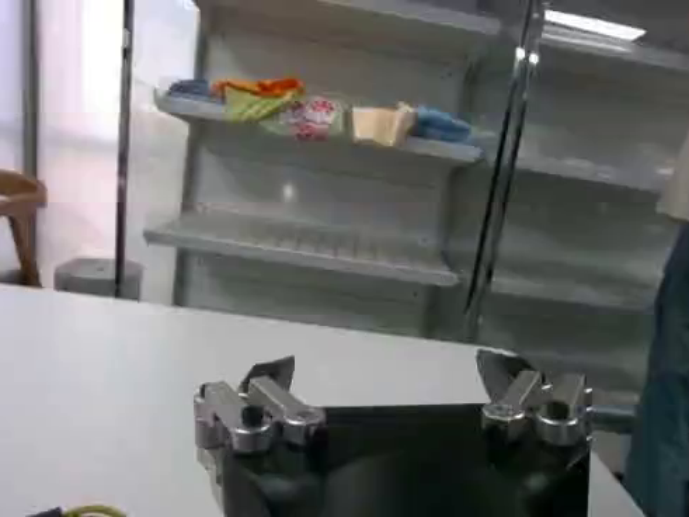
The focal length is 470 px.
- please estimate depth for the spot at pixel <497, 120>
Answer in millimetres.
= 1192
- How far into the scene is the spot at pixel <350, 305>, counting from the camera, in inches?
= 67.0
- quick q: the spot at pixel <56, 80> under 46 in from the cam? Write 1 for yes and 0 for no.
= 0
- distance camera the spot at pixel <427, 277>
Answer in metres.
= 1.349
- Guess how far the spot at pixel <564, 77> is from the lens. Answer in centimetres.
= 126.5
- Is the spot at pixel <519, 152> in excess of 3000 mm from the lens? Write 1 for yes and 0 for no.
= 0
